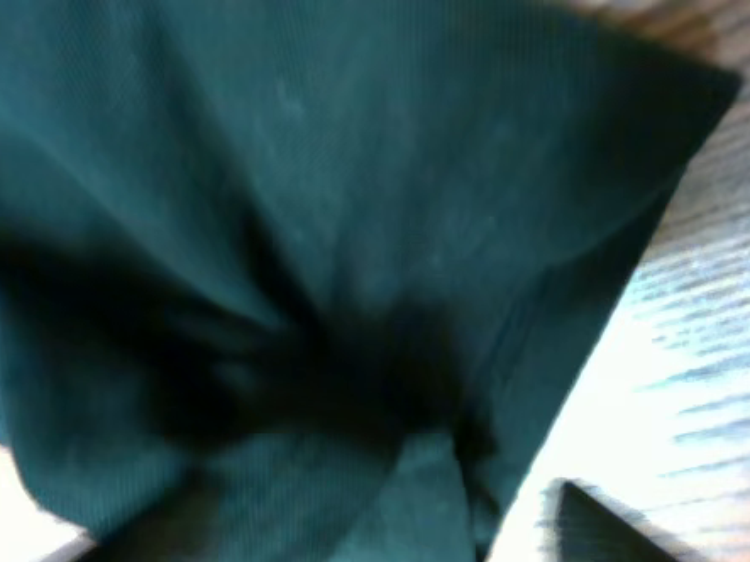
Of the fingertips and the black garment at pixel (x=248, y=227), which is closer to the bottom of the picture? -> the fingertips
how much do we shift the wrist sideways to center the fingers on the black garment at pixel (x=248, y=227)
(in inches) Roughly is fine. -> left 1
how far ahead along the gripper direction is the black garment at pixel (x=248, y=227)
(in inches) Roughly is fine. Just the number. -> 2
